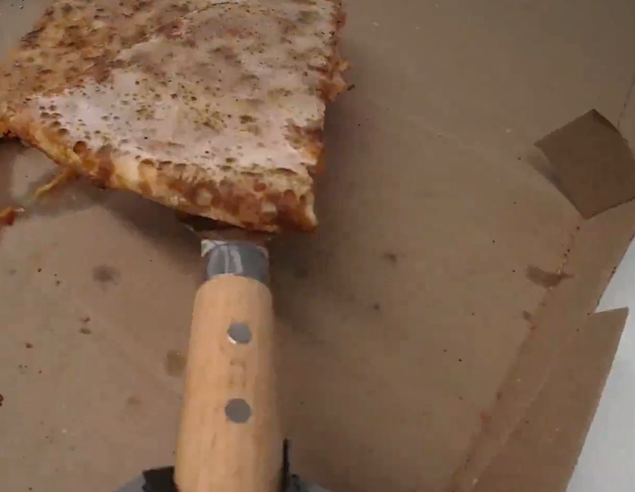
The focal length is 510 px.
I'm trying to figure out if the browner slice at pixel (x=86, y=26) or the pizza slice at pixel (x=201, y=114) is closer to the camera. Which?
pizza slice
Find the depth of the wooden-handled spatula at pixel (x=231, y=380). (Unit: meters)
0.102
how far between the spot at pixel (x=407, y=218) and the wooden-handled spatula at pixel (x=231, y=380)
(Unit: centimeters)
16.8
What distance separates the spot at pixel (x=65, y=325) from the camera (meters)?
0.189
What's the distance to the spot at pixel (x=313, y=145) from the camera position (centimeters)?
17.9
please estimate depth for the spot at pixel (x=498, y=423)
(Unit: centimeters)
19.5
